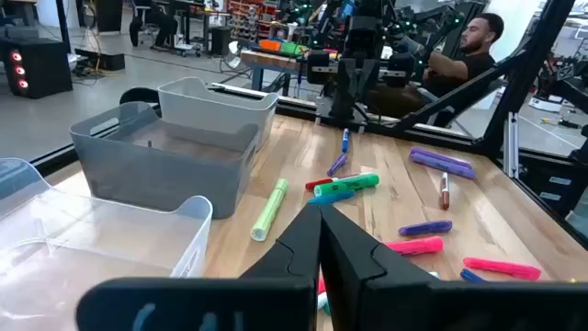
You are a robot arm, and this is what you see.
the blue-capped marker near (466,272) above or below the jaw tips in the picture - Below
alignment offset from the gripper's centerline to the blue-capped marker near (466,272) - Right 17.9 cm; down 16.6 cm
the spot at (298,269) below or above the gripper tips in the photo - Below
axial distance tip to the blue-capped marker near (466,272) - 17.4 cm
